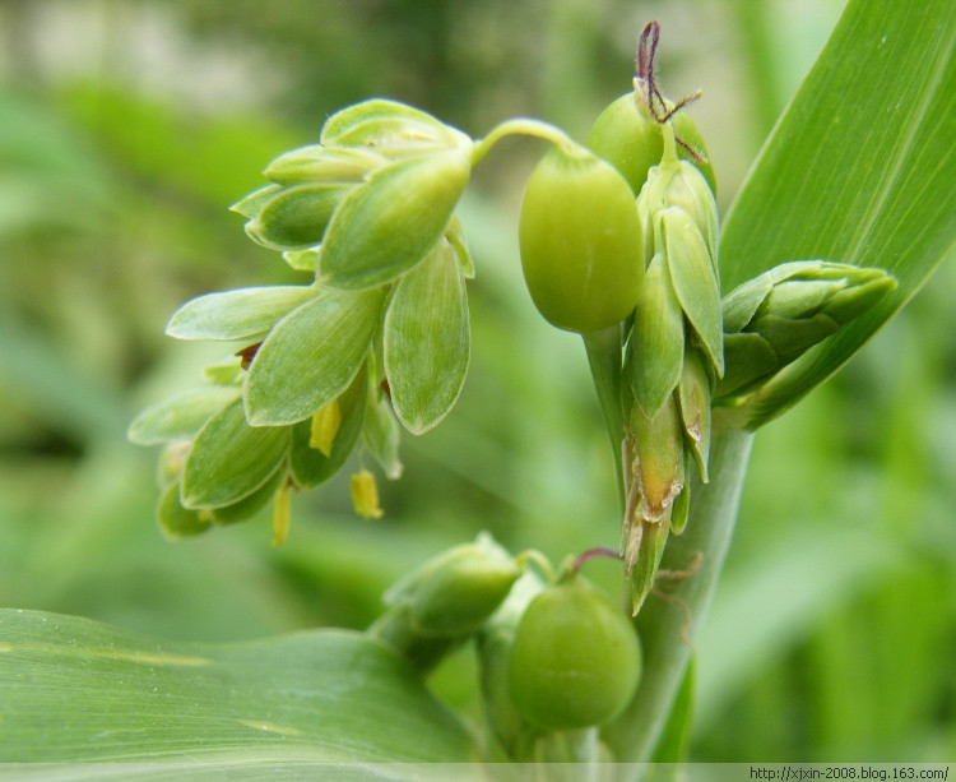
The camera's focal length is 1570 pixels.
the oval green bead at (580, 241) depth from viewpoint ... 0.075 m
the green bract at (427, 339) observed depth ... 0.081 m
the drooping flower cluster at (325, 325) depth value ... 0.081 m
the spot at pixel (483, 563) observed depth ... 0.094 m
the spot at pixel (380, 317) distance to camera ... 0.083 m
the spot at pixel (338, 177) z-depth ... 0.080 m
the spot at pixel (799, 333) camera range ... 0.079 m
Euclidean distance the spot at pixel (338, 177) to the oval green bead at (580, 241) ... 0.014 m
